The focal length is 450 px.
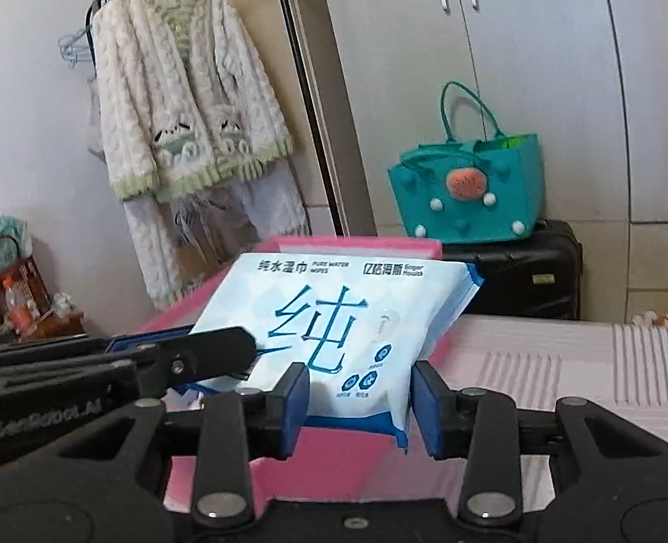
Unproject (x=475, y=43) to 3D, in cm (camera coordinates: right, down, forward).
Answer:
(33.1, -54.6, 95.5)

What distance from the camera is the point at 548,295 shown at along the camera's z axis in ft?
3.010

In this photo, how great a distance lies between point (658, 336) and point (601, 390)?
0.355 ft

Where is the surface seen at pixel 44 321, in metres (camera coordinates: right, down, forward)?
(-0.884, 0.151, 1.185)

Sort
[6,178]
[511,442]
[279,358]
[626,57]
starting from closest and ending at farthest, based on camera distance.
1. [511,442]
2. [279,358]
3. [626,57]
4. [6,178]

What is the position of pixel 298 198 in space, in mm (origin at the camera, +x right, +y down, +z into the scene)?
(-121, -246, 1525)

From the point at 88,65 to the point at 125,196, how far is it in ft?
2.369

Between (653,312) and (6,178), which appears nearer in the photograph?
(653,312)

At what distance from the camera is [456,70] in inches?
39.69

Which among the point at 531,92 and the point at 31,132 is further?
the point at 31,132

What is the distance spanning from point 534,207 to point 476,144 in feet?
0.638

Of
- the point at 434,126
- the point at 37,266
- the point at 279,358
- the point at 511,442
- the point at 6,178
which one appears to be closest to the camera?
the point at 511,442

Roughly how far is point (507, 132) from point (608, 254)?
0.409 m

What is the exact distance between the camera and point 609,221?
0.979 meters

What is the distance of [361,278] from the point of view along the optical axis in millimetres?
182

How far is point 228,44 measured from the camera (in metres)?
1.210

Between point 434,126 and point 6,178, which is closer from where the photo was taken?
point 434,126

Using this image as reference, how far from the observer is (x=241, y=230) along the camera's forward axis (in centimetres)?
173.2

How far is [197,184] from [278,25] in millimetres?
576

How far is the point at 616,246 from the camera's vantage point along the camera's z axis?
995mm

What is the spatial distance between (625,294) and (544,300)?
1.087ft

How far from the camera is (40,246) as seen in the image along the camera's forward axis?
1413 mm

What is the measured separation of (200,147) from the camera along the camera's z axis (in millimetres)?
1183
